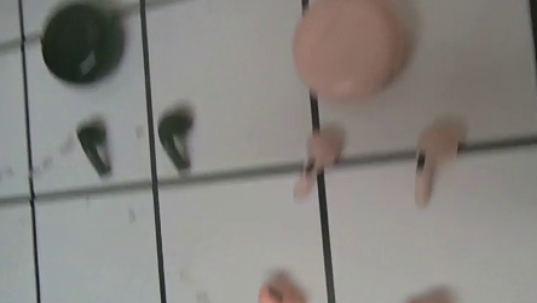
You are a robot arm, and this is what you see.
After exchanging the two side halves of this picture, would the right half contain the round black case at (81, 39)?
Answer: yes
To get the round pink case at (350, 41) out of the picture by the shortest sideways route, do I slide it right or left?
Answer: right
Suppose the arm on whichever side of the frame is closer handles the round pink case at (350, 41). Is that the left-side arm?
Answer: no
